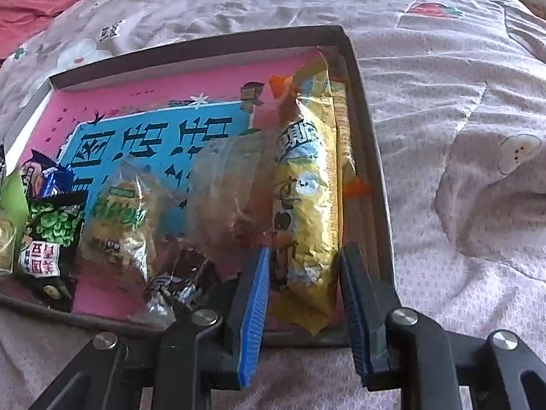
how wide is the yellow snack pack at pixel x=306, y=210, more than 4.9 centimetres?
nope
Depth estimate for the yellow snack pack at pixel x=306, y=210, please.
0.117 metres
